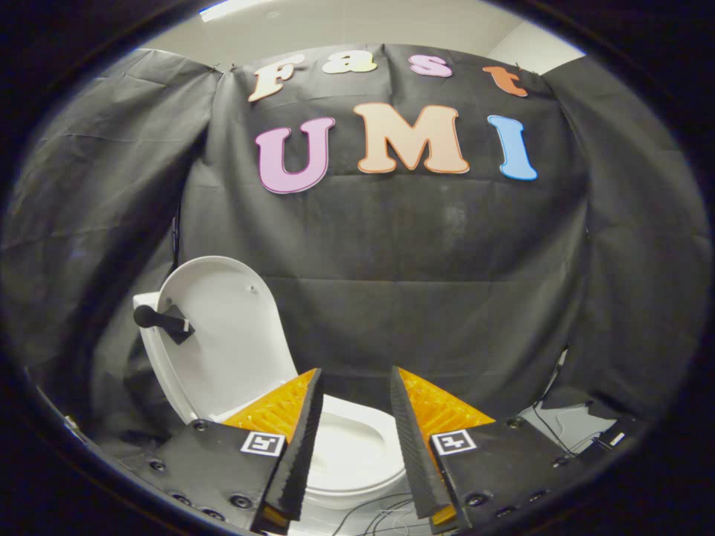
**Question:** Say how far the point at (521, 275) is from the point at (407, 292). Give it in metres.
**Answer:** 0.398 m

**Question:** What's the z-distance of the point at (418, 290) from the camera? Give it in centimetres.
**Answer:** 72.6 cm

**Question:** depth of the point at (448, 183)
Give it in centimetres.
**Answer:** 65.3 cm

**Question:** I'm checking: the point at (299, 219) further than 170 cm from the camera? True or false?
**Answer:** false

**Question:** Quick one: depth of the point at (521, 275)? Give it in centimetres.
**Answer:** 67.3 cm

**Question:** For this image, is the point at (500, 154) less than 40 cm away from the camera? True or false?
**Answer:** false

